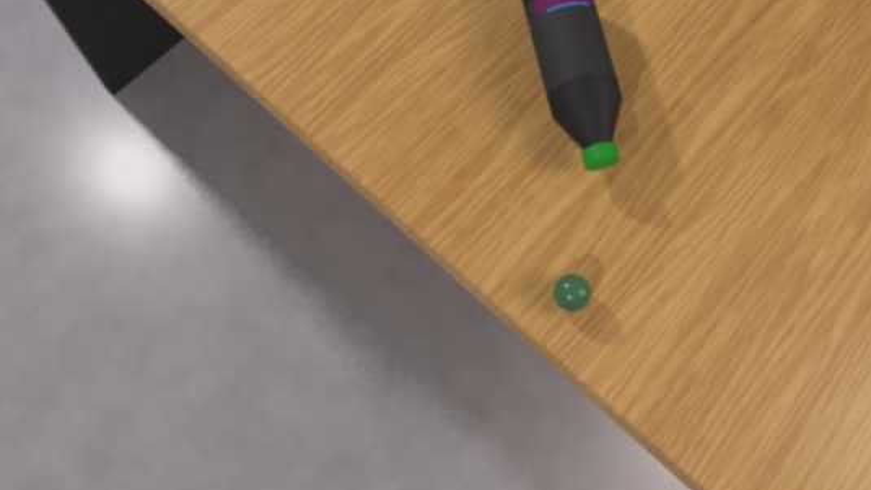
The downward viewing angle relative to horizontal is 74 deg.
